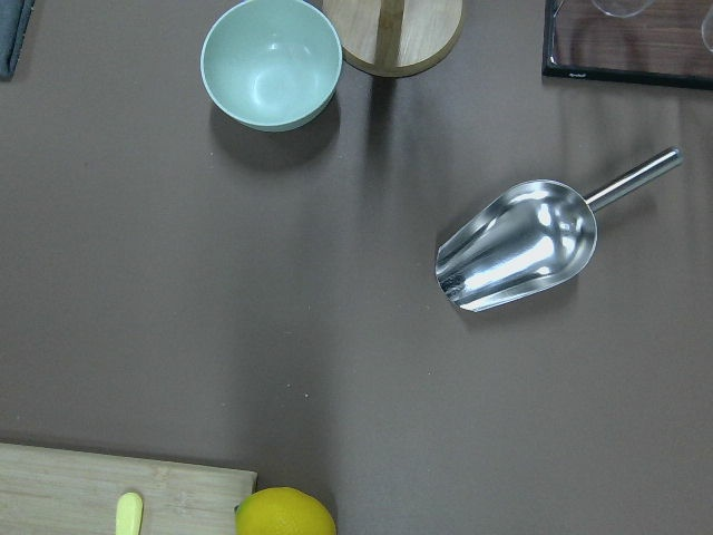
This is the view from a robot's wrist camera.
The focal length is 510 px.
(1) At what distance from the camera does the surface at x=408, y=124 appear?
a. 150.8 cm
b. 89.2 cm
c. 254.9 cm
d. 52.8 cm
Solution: d.
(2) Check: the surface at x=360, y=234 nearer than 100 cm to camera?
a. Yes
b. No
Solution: a.
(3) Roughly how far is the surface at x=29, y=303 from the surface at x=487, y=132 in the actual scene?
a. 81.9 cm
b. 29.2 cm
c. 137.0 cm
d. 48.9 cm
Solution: d.
